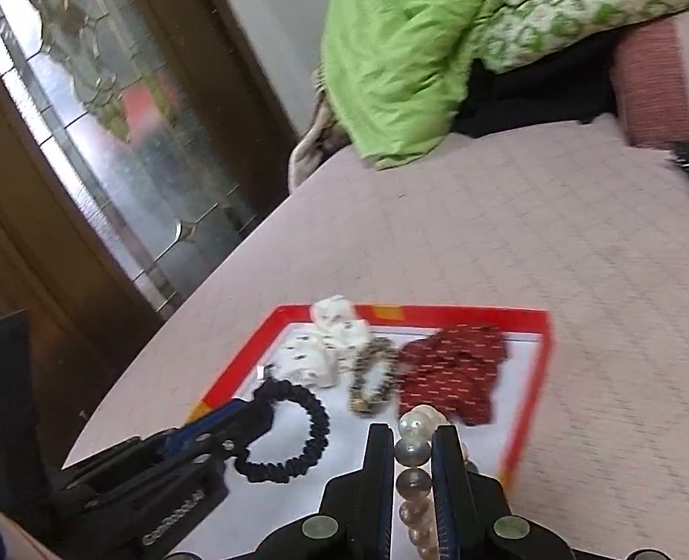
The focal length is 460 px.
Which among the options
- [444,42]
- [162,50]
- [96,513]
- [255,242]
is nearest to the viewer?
[96,513]

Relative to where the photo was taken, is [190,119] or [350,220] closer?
[350,220]

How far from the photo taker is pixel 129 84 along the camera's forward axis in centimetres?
88.8

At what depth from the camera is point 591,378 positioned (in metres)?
0.266

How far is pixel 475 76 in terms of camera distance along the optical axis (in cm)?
63.8

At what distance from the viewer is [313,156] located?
88.6cm

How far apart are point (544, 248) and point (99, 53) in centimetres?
98.2

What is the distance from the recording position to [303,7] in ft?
3.364

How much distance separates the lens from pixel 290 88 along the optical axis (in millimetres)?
1163

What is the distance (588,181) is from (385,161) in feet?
1.011

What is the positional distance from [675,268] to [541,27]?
0.392 meters

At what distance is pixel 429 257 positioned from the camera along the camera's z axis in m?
0.460

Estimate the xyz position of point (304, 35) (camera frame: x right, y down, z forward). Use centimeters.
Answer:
(-12.4, -64.8, 108.9)

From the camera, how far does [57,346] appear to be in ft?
2.616

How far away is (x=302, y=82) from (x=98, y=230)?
66.2 centimetres

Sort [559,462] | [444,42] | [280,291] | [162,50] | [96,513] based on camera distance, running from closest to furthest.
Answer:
1. [96,513]
2. [559,462]
3. [280,291]
4. [444,42]
5. [162,50]

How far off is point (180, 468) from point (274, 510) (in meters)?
0.139

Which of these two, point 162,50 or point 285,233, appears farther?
point 162,50

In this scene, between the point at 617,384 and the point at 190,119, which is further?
the point at 190,119

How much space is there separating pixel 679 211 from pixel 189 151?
0.989 meters

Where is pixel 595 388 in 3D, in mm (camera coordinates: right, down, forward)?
(162, 69, 258)

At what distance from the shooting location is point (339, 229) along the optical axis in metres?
0.603

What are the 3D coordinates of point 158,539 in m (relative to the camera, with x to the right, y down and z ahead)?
(-0.069, 0.088, 0.133)
